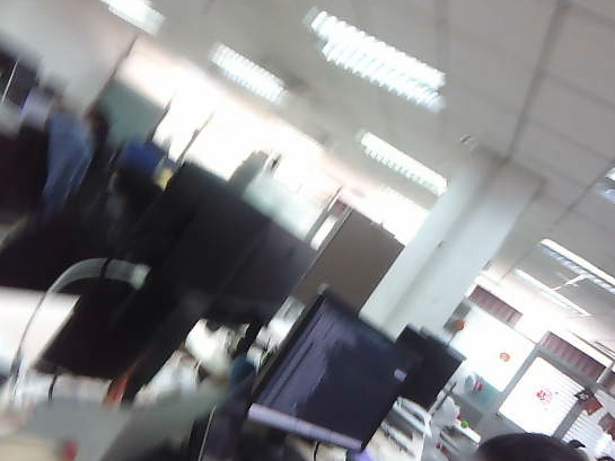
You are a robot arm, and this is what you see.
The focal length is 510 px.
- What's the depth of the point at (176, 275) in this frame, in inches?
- roughly 42 inches
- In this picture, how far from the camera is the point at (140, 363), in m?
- roughly 1.06 metres
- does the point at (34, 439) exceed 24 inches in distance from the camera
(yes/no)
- yes
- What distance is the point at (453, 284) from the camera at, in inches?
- roughly 173 inches
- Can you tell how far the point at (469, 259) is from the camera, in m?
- roughly 4.41 metres
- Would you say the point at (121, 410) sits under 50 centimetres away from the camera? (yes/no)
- no
